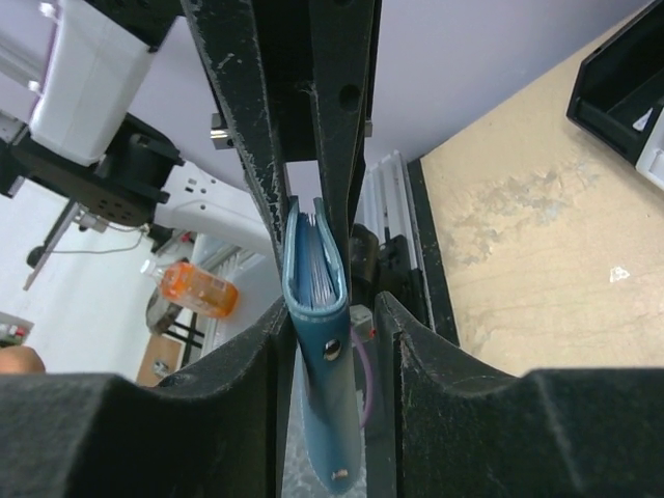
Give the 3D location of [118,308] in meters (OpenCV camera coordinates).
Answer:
(-1.480, 0.364, 2.718)

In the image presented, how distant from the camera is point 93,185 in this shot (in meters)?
0.373

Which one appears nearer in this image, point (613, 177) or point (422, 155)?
point (613, 177)

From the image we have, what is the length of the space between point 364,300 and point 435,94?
35.6cm

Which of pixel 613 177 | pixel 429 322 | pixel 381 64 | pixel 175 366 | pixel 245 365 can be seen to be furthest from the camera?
pixel 175 366

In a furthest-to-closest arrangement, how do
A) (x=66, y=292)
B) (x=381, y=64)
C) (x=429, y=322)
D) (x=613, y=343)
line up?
(x=66, y=292) → (x=381, y=64) → (x=429, y=322) → (x=613, y=343)

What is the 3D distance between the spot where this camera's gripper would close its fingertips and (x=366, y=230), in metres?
0.364

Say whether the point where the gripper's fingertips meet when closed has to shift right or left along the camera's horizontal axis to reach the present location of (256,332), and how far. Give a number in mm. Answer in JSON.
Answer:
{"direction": "left", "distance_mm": 19}

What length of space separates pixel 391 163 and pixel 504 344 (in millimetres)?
414

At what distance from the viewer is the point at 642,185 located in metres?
0.413

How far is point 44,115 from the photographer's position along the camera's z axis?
320 mm

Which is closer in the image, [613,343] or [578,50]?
[613,343]

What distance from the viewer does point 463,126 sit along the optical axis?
68.1cm

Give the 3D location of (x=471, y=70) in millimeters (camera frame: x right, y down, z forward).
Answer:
(198, -275, 602)

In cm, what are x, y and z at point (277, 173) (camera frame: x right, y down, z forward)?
(-2.3, -3.0, 15.0)

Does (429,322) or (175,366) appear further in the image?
(175,366)

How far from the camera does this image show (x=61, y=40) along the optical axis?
0.253m

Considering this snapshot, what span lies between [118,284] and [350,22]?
305.1 cm

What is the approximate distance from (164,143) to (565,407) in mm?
458

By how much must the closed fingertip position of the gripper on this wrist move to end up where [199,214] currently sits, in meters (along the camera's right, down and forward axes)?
(-0.146, -0.058, 0.279)

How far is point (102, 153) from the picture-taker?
14.27 inches

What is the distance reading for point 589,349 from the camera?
380 millimetres

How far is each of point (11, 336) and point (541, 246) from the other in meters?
2.658

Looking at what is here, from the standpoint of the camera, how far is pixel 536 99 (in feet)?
1.876

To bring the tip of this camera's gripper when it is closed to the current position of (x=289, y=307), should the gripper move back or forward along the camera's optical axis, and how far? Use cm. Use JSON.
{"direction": "back", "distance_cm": 2.8}

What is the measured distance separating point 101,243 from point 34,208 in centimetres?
46.0

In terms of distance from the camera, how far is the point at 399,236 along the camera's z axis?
2.072ft
